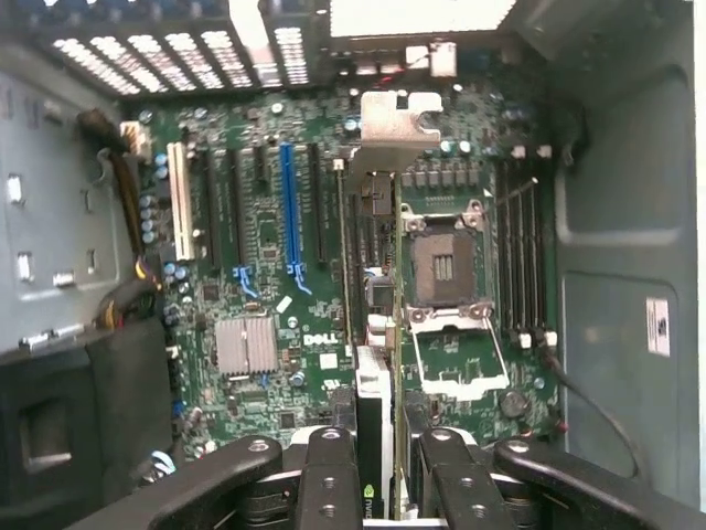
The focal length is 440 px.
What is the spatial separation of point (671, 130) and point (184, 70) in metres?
0.286

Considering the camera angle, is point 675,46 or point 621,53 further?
point 621,53

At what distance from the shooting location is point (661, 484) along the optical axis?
24.5cm

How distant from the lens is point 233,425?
343mm

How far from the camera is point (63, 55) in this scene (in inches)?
9.77

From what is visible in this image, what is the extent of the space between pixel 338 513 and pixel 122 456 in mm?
226

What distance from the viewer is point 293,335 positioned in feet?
1.117

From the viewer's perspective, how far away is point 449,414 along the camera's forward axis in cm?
34.9

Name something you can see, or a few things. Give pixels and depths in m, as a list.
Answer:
- motherboard [264,276]: 0.336 m
- gpu [373,404]: 0.133 m

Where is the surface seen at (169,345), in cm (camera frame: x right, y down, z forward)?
(-14.2, 5.8, 33.6)

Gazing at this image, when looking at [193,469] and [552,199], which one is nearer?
[193,469]

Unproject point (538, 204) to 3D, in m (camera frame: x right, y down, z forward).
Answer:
(0.147, -0.052, 0.341)

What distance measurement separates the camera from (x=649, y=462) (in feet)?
0.830

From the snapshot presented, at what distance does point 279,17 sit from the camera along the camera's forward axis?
0.225 meters

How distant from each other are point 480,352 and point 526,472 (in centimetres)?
26.6

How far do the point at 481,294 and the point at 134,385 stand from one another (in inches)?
10.03

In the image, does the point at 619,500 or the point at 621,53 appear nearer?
the point at 619,500

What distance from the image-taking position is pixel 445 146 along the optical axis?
329 millimetres
